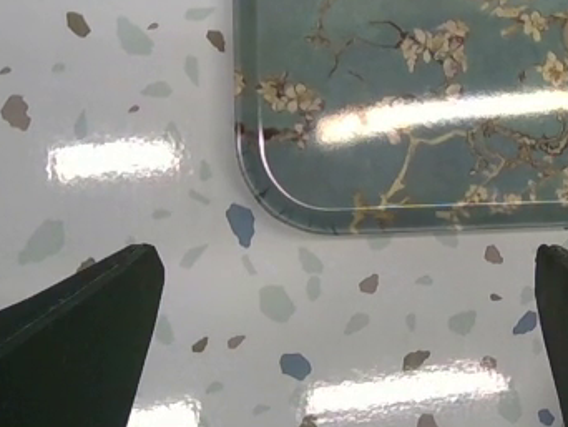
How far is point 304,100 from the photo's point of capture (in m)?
0.320

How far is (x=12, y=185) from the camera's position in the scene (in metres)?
0.318

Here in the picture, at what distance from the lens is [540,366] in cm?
33.0

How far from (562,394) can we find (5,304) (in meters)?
0.263

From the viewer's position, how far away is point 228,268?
32.3 cm

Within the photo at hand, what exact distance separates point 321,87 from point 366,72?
0.079 ft

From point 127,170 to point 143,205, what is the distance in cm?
1.8

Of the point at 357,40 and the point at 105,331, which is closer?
the point at 105,331

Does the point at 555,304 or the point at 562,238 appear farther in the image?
the point at 562,238

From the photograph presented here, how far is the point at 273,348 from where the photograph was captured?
0.323 meters

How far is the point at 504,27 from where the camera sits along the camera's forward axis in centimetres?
32.3

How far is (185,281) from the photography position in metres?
0.321

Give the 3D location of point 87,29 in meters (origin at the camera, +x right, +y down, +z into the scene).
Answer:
(-0.094, -0.089, 0.320)

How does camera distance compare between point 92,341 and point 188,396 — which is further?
point 188,396

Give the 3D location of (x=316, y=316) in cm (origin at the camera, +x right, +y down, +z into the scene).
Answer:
(1.6, 5.0, 32.4)

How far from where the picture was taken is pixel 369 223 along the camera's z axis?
1.018ft

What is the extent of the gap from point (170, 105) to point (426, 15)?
5.37 inches

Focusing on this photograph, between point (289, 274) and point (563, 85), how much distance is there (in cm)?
17.5

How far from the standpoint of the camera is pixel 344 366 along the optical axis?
32.5 cm

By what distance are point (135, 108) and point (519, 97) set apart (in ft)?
0.636

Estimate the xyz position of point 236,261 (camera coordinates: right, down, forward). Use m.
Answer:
(-0.022, 0.023, 0.323)
